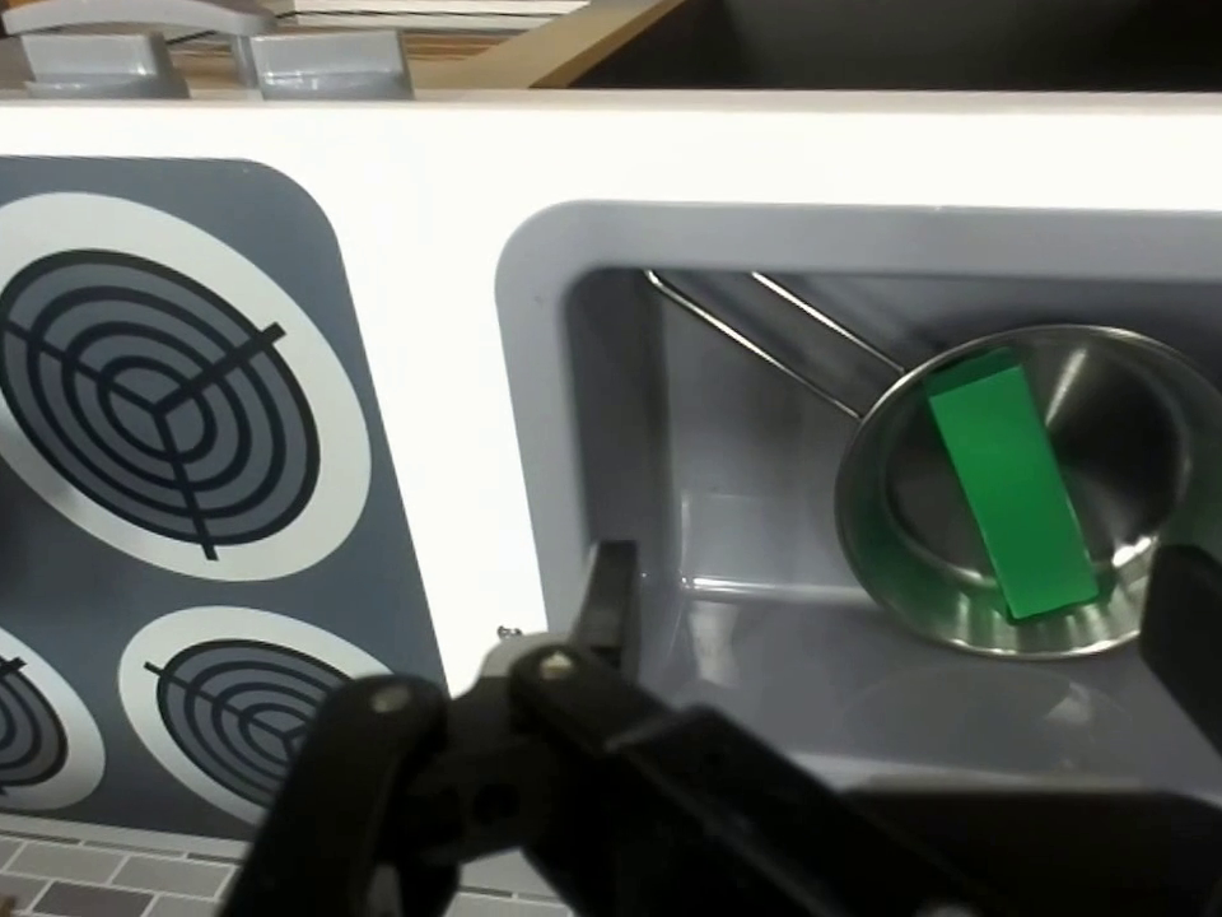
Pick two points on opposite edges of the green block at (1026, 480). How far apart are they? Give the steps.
Actual span ≈ 2.9 cm
Edges: (968, 502), (1059, 468)
Span in pixels = sqrt((1059 - 968)^2 + (502 - 468)^2) = 97 px
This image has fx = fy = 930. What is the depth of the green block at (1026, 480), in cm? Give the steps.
Depth = focal length * actual span / span in pixels = 930 * 2.9 / 97 = 27.8 cm
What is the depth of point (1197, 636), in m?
0.143
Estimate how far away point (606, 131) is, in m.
0.195
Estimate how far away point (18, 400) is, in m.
0.259
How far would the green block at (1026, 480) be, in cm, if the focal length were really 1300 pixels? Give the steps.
Depth = focal length * actual span / span in pixels = 1300 * 2.9 / 97 = 38.9 cm
